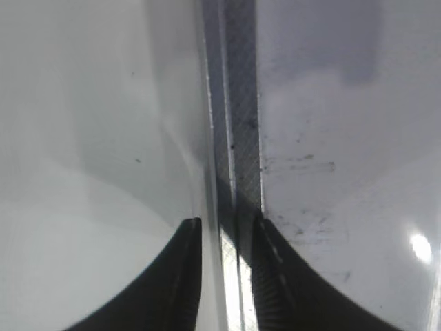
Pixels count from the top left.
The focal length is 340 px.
Forward gap along the approach axis between gripper tips and the frame rail near (241, 137)? Roughly is fine. Say it as you would aloud.
Eight millimetres.
Which way in the onboard image, up or down, gets the tool pointing at the frame rail near (241, 137)?
Up.
The frame rail near (241, 137) sideways from the fingers: how far? Roughly is fine. Say it as you would aloud.
Right five millimetres.
